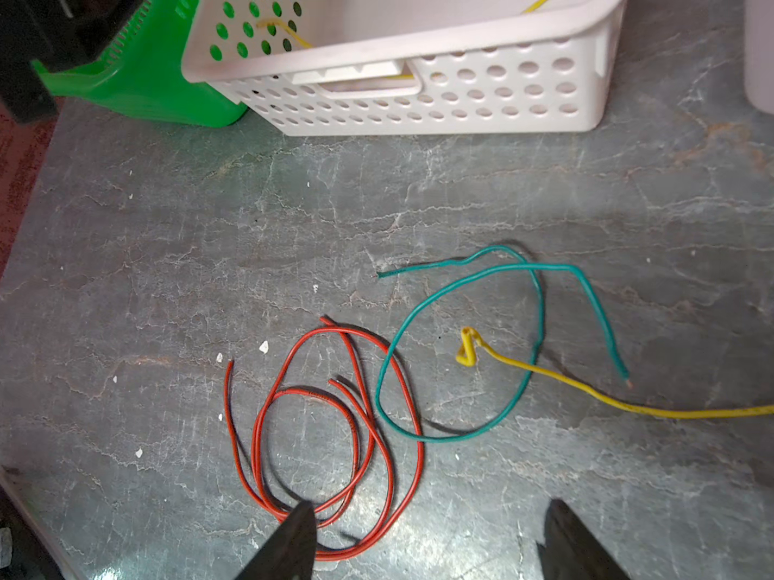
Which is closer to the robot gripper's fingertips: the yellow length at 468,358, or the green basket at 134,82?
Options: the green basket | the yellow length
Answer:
the yellow length
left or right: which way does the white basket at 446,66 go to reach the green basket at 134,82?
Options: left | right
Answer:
left
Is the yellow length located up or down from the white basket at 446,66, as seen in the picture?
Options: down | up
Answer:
down
